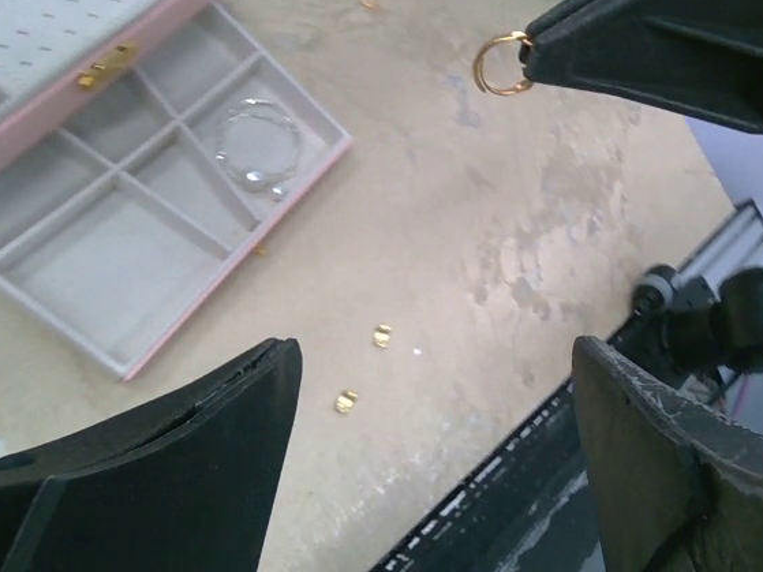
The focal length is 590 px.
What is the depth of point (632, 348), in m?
0.566
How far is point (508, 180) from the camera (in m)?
0.552
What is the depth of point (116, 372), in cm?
30.4
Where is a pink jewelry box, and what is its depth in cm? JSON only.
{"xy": [67, 66], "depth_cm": 28.7}
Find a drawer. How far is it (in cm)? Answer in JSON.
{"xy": [108, 230], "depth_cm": 34.2}
